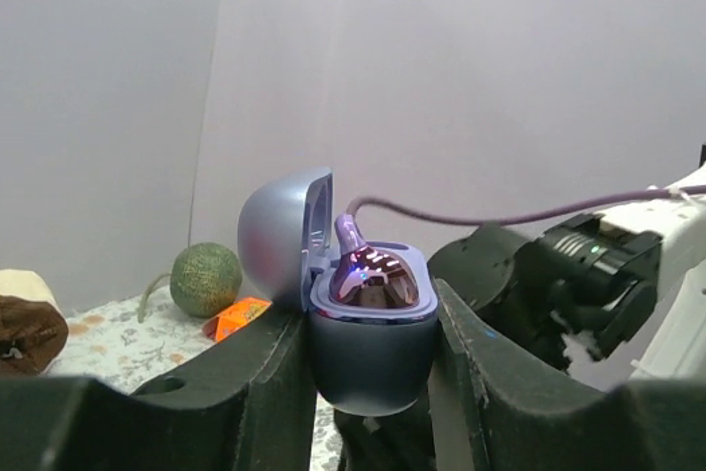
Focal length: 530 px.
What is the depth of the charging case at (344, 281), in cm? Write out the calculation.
True size ≈ 5.4 cm
Endpoints: (281, 178), (417, 398)
Apparent size = √((417 − 281)² + (398 − 178)²) = 259 px
Depth = focal length × true size / apparent size = 530 × 5.4 / 259 = 11.1 cm
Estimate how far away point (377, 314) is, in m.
0.099
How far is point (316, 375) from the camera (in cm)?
11.1
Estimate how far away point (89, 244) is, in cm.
82.6
